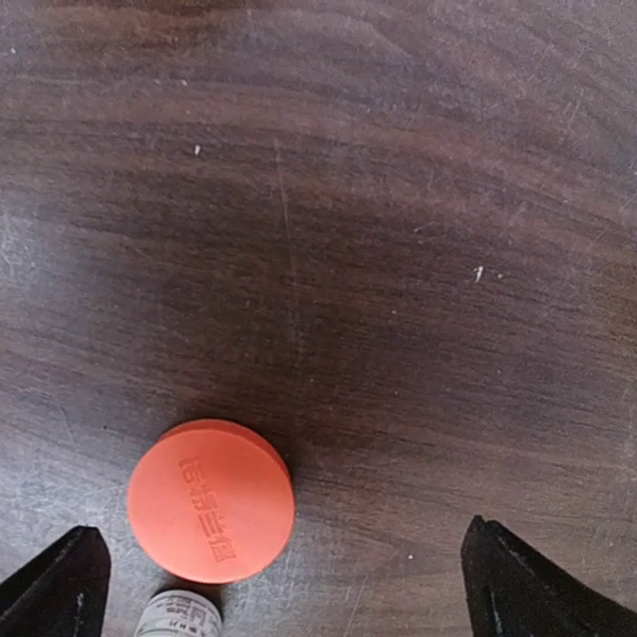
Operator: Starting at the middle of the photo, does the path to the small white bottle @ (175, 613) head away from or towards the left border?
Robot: Towards
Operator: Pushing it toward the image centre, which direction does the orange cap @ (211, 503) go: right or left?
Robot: Right
